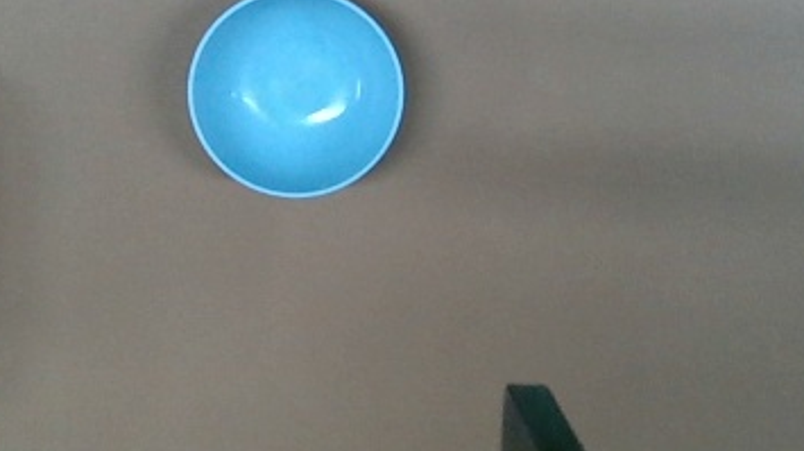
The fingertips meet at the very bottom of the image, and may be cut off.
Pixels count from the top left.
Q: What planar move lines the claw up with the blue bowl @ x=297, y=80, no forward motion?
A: right 1 centimeter, up 4 centimeters
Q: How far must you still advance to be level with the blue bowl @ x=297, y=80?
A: 44 centimeters
